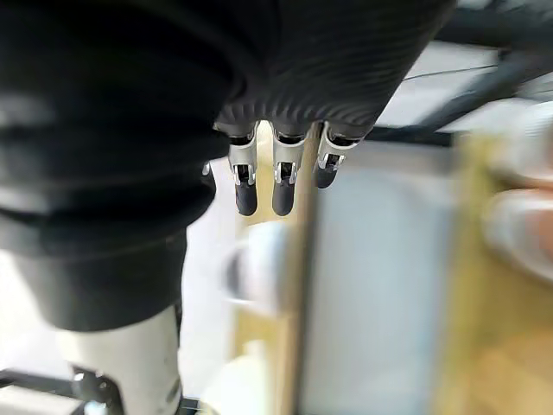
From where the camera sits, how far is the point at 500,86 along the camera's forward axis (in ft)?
0.697

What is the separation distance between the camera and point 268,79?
64 millimetres

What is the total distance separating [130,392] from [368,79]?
0.317 feet

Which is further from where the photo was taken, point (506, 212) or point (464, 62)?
point (506, 212)

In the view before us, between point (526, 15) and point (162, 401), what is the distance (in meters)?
0.293

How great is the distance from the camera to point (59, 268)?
0.049 metres

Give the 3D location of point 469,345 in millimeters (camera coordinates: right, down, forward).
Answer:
(317, 200, 410)

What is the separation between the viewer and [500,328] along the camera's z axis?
0.359 metres

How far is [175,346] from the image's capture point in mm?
70

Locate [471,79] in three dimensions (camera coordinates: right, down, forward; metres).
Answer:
(0.176, -0.121, 0.225)

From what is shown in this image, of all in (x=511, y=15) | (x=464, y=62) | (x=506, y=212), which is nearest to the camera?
(x=511, y=15)

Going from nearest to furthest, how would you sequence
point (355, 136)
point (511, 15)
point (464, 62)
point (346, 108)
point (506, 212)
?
point (346, 108)
point (355, 136)
point (511, 15)
point (464, 62)
point (506, 212)

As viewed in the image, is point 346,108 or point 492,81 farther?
point 492,81

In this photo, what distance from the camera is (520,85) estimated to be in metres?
0.205

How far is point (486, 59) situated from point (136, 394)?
299 millimetres

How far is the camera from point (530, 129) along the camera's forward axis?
29.1 centimetres

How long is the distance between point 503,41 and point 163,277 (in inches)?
10.53

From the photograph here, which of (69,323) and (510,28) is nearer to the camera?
(69,323)

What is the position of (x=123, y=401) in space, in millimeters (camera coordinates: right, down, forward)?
(-35, 44, 62)

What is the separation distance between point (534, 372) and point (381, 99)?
422 millimetres

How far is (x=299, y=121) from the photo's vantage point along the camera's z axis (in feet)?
0.273

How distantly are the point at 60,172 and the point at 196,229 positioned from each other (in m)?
0.495

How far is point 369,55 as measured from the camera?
0.193ft
